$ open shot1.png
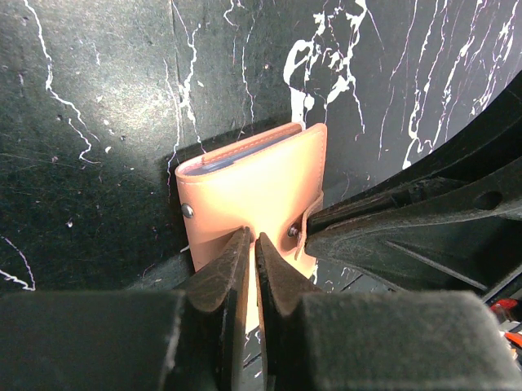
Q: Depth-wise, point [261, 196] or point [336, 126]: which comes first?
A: Point [261, 196]
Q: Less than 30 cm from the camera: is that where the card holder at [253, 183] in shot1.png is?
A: Yes
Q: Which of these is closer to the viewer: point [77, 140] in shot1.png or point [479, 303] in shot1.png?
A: Point [479, 303] in shot1.png
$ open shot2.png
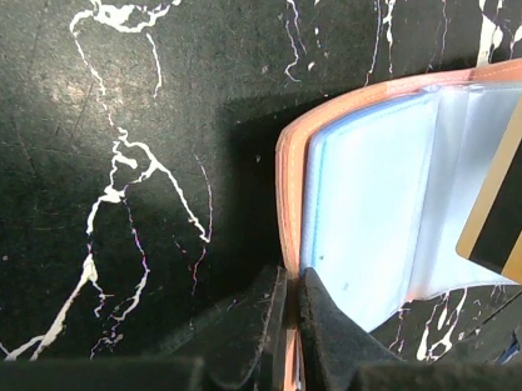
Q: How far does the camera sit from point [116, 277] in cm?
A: 12.3 cm
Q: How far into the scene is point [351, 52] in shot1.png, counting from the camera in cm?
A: 16.9 cm
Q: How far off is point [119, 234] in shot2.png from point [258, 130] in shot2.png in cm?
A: 4.5 cm
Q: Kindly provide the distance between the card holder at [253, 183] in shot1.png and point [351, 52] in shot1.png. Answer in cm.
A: 9.5 cm
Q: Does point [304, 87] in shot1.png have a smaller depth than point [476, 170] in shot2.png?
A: Yes
